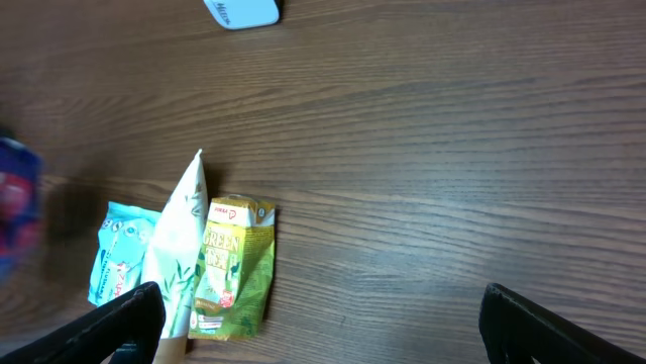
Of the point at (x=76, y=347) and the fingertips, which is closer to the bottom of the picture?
the point at (x=76, y=347)
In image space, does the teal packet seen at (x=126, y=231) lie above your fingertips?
yes
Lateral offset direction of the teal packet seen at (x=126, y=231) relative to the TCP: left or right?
left
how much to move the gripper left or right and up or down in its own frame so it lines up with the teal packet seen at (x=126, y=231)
0.219 m left / 0.132 m down
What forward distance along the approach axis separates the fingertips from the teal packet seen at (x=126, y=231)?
approx. 0.235 m
